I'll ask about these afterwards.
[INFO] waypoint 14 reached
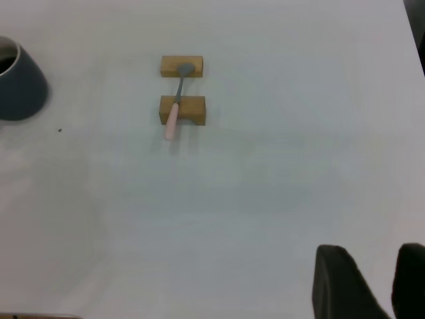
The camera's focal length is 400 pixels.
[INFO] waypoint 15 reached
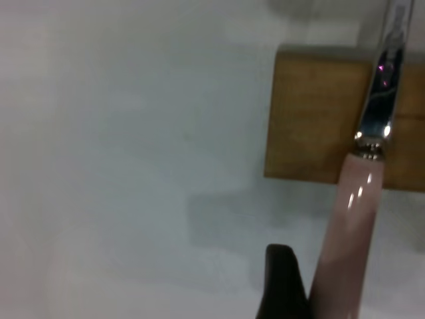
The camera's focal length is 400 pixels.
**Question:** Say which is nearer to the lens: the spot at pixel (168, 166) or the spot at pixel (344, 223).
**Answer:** the spot at pixel (344, 223)

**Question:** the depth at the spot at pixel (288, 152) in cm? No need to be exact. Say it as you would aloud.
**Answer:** eleven centimetres

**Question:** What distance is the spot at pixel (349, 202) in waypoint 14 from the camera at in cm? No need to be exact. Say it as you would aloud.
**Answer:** fifty centimetres

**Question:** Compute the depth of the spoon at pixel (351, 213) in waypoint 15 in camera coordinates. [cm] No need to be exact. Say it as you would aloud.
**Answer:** ten centimetres

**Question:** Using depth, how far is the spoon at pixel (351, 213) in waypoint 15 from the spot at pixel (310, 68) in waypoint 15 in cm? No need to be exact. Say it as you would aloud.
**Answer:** four centimetres

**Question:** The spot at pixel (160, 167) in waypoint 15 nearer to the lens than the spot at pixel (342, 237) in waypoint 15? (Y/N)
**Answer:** N

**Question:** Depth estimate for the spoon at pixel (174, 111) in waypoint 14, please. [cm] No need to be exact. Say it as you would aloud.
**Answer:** fifty-two centimetres

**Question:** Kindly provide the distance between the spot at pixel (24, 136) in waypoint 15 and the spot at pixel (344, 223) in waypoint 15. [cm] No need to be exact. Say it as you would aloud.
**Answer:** twelve centimetres

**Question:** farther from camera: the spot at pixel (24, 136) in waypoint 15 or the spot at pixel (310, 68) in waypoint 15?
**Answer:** the spot at pixel (24, 136) in waypoint 15

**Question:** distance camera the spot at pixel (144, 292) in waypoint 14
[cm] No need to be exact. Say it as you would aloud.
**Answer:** forty-five centimetres

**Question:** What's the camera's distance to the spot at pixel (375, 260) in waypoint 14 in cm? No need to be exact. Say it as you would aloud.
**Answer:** forty-six centimetres

